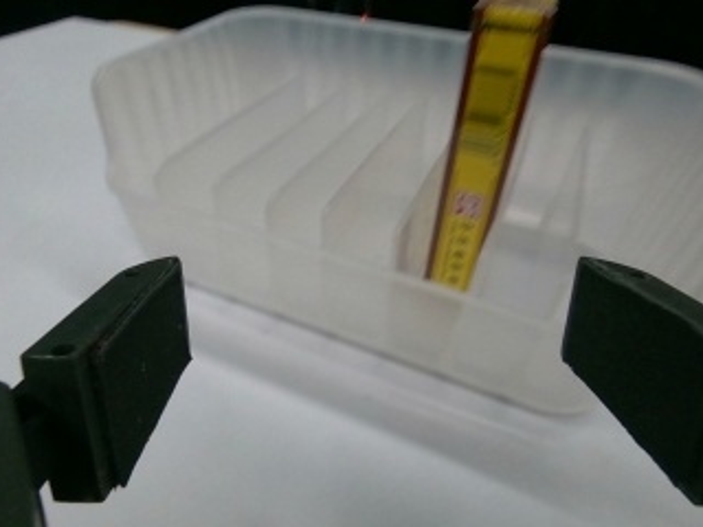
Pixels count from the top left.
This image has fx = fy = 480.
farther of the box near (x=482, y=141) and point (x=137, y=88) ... Point (x=137, y=88).
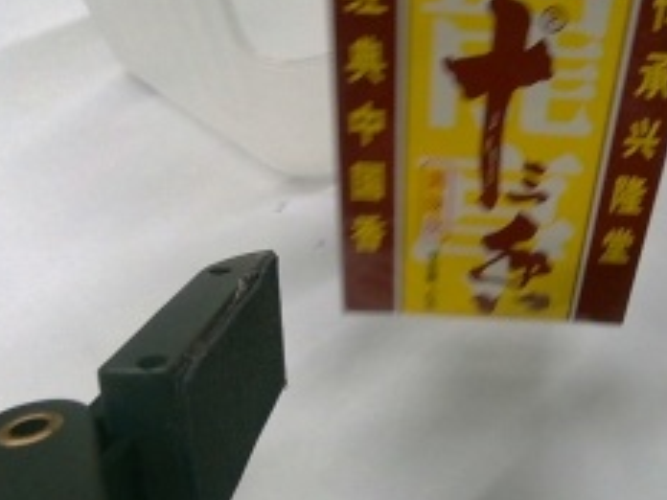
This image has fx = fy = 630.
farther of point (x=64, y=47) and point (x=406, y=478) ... Point (x=64, y=47).
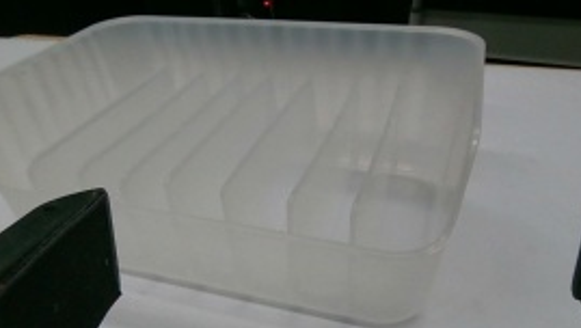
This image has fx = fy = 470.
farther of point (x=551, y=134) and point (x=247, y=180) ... Point (x=551, y=134).
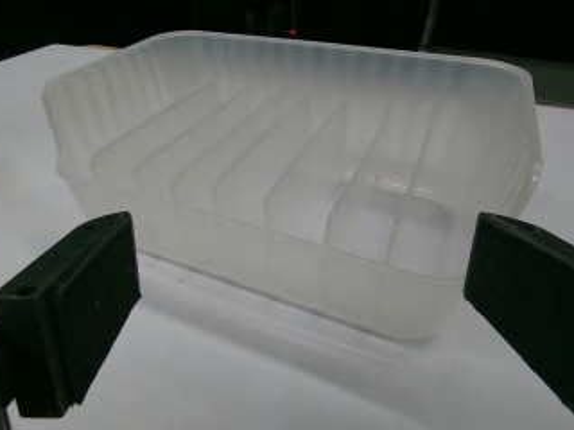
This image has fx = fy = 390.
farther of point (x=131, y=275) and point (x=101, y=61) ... Point (x=101, y=61).
